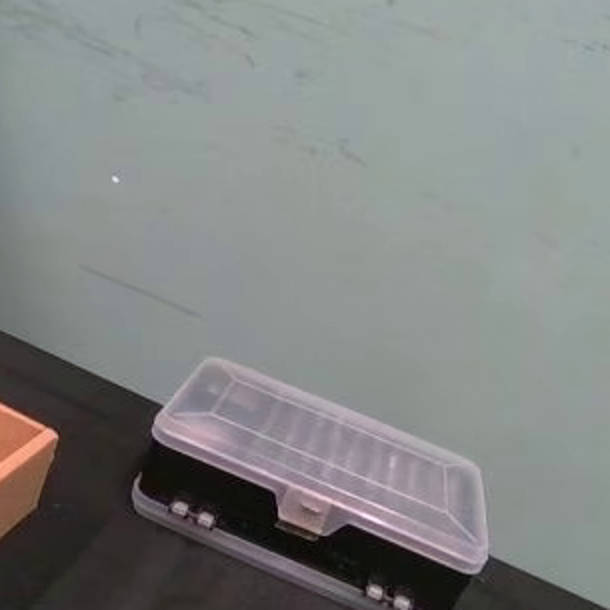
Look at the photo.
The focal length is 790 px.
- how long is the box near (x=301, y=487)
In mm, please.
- 152mm
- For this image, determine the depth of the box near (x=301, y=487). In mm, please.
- 339mm
